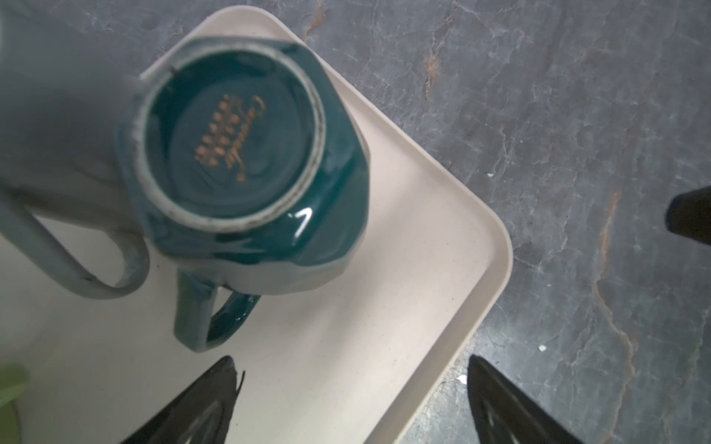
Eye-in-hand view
what sideways move puts the gripper in line with the beige tray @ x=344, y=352?
left by 0.6 centimetres
In the direction the fingers point, how far is the beige tray ahead of the jaws?
4.6 centimetres
